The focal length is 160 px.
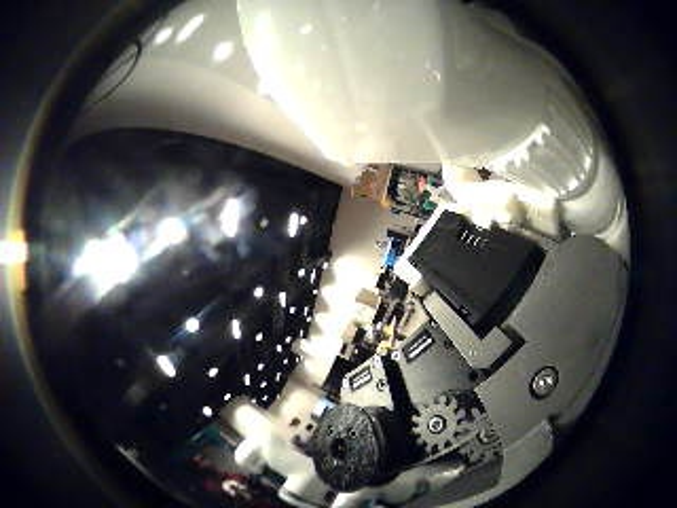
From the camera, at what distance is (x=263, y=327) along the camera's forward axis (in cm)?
414.1

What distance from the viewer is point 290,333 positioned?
5.365 meters

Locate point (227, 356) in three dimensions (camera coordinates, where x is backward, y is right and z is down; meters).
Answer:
(-3.086, -2.831, 2.719)

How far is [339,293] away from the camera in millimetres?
5572

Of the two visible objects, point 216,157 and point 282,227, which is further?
point 282,227

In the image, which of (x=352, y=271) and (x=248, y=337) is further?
(x=352, y=271)

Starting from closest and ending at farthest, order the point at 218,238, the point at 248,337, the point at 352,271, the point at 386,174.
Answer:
the point at 386,174 < the point at 218,238 < the point at 248,337 < the point at 352,271

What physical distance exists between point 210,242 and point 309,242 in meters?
2.937

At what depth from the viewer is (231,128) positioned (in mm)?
1462

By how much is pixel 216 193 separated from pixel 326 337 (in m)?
5.753

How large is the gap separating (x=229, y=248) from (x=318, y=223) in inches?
112.28

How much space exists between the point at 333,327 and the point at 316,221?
3.858 metres

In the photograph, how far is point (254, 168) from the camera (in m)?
2.740

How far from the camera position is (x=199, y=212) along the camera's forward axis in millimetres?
2087

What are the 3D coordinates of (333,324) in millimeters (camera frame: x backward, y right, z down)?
(-5612, -155, 2741)

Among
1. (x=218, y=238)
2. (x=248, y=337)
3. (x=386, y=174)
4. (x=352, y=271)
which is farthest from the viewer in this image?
(x=352, y=271)

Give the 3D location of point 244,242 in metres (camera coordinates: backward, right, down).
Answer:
(-3.048, -1.945, -0.185)

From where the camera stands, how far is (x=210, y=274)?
250.5 cm

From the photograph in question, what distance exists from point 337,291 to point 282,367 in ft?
12.976

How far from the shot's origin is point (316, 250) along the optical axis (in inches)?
209.77

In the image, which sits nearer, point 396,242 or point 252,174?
point 252,174

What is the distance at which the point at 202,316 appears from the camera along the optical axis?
7.936 ft

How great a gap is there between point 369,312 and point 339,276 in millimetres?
1602
